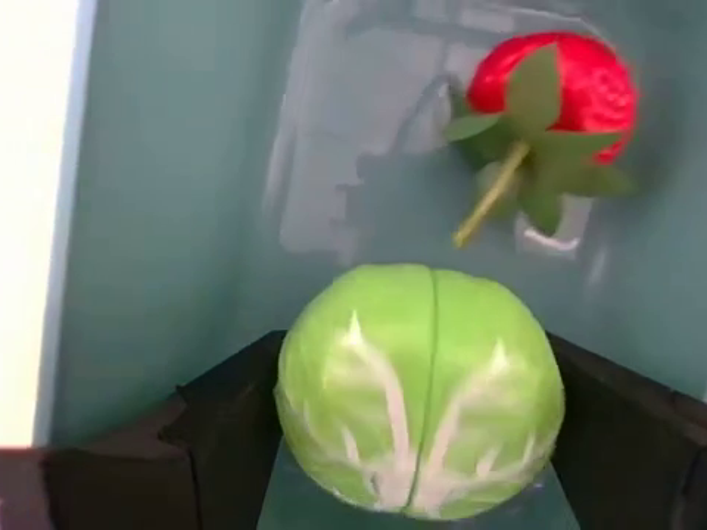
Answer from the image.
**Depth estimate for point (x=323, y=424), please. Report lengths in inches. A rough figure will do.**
Around 3 inches.

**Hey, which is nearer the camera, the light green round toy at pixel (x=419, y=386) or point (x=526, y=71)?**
The light green round toy at pixel (x=419, y=386), I think.

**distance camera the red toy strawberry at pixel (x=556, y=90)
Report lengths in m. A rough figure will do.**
Estimated at 0.10 meters.

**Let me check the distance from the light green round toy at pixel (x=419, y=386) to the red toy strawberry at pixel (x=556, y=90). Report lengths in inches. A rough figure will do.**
Best guess: 3 inches.

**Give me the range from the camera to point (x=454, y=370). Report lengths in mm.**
Close to 73 millimeters.

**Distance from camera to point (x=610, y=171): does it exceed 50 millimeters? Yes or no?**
Yes

